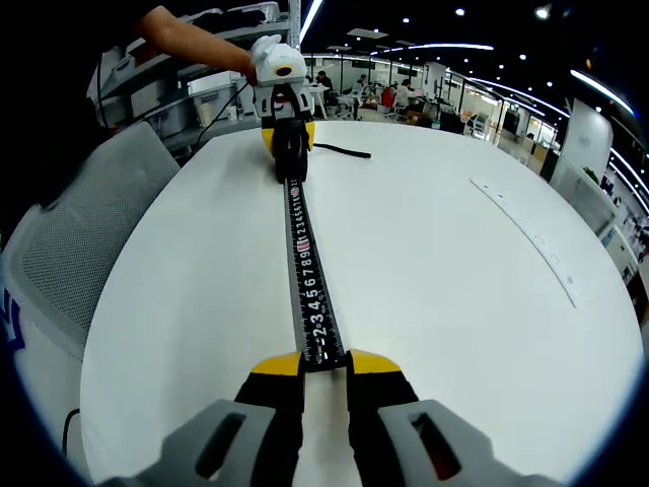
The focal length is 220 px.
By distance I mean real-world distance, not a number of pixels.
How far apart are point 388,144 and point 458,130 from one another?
4948 millimetres

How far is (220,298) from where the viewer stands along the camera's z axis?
15.3 cm

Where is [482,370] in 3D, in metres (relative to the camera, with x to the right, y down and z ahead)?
(0.112, 0.087, 0.109)

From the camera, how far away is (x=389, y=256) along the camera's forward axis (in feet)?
0.616

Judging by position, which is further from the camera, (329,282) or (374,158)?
(374,158)

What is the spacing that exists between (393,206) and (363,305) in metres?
0.141

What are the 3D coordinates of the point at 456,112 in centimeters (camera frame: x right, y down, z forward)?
(322.0, -350.4, 384.3)

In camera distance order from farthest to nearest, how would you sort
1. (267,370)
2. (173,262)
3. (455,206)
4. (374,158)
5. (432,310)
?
(374,158) → (455,206) → (173,262) → (432,310) → (267,370)

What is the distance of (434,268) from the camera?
17.8 centimetres

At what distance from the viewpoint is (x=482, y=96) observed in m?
3.330

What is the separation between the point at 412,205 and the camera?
0.249m

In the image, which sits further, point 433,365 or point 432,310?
point 432,310

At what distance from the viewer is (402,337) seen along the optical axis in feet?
0.441

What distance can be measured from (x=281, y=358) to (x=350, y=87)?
6.299 m

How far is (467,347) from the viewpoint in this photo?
4.87 inches

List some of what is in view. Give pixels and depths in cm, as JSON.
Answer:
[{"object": "blade", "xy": [305, 263], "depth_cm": 17.0}]

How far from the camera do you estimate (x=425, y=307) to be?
0.150 meters
